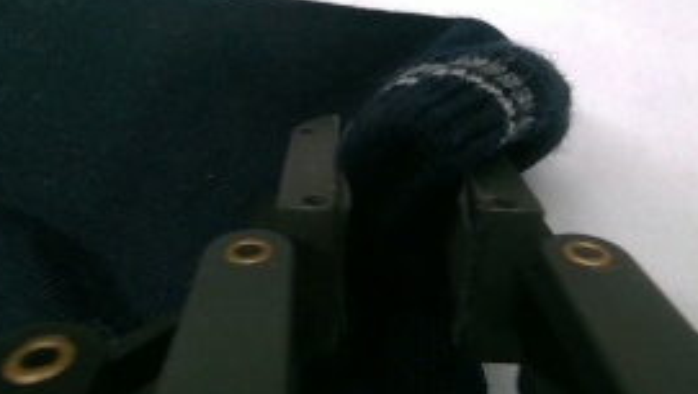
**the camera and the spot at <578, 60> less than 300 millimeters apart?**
yes

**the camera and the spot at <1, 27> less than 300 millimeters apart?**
yes

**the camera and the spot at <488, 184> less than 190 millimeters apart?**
yes

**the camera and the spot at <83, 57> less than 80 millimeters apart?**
no

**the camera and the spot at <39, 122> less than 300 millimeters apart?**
yes

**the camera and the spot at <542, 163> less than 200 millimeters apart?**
yes

